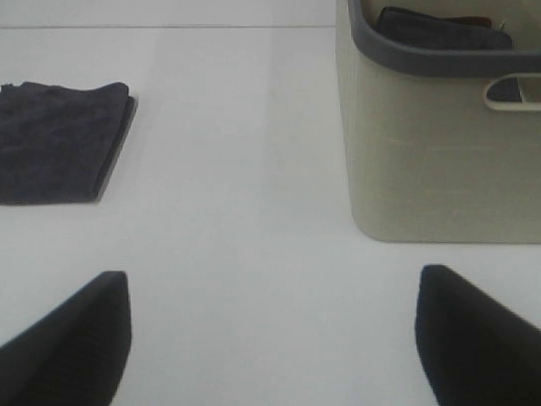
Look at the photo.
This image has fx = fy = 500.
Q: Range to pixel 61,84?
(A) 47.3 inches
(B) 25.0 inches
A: B
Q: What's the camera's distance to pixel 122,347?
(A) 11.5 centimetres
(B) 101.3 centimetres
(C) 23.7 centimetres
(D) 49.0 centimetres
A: A
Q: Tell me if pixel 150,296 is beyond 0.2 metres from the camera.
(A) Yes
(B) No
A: A
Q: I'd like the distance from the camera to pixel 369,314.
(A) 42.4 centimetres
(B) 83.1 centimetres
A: A
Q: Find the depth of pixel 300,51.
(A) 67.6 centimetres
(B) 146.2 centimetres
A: A
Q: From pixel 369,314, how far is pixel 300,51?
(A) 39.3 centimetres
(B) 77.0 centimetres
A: A
